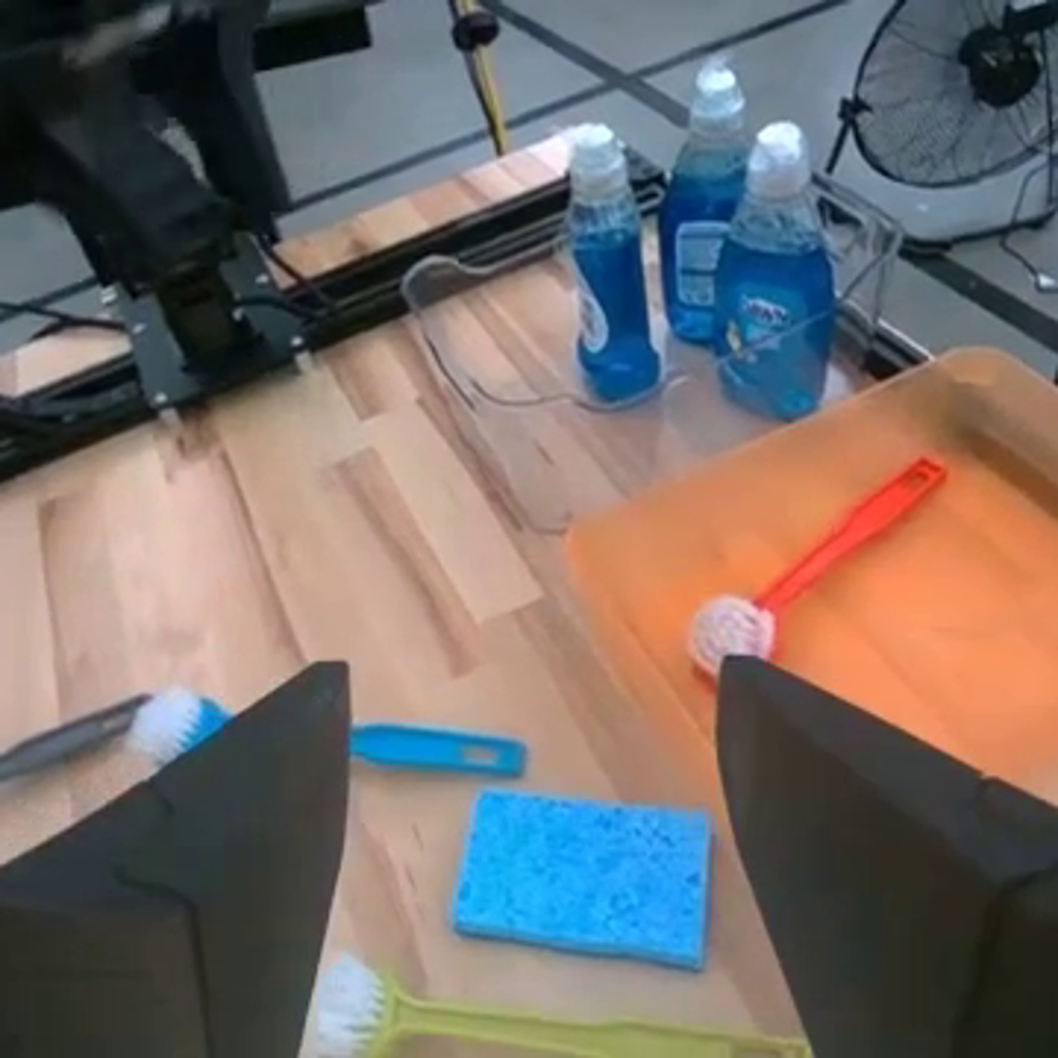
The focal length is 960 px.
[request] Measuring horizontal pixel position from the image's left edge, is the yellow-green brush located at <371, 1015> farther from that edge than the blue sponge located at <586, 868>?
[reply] no
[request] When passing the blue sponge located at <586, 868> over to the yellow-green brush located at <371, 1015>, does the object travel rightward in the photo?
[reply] no
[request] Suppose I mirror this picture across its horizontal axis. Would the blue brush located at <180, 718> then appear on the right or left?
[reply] left
